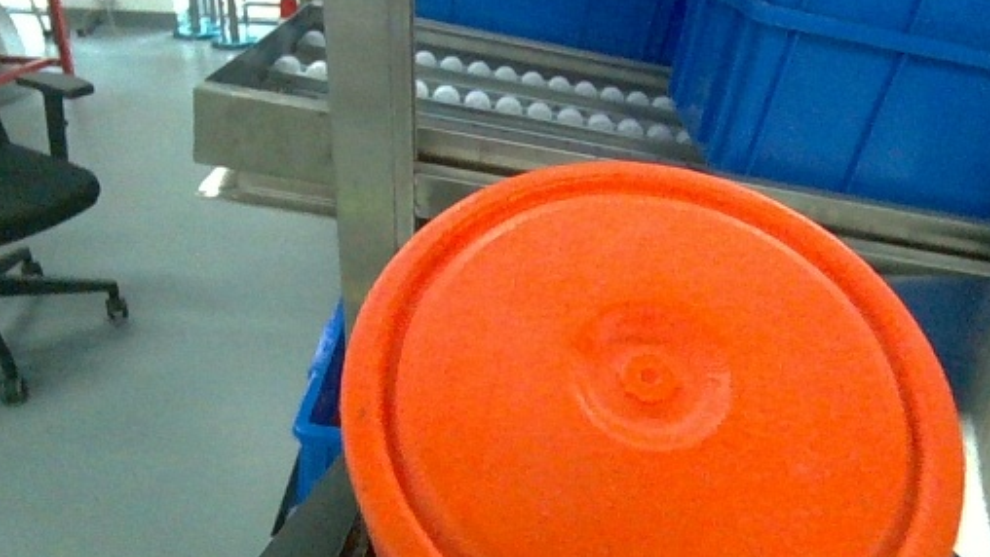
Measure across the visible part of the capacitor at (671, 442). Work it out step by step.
True span ≈ 5.1 cm
Opposite edges: (343, 442), (959, 442)
Apparent span = 959 − 343 = 616 px
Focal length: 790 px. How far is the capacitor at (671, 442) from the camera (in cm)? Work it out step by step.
Distance from the camera = focal length × true span ÷ apparent span = 790 × 5.1 ÷ 616 = 6.5 cm
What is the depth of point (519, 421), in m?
0.064
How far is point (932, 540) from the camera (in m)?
0.062
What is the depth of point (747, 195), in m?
0.070
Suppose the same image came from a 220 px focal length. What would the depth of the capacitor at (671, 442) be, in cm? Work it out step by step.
Distance from the camera = focal length × true span ÷ apparent span = 220 × 5.1 ÷ 616 = 1.8 cm
